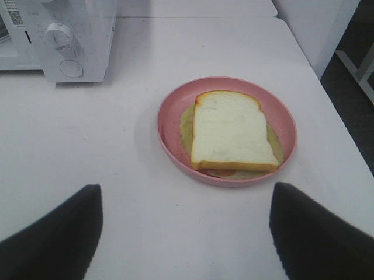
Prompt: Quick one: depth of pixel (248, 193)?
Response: 39.6 centimetres

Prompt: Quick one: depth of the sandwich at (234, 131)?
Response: 39.9 centimetres

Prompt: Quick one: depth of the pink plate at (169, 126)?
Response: 45.7 centimetres

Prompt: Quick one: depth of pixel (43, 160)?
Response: 41.8 centimetres

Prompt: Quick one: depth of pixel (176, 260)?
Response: 33.7 centimetres

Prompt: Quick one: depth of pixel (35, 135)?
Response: 44.6 centimetres

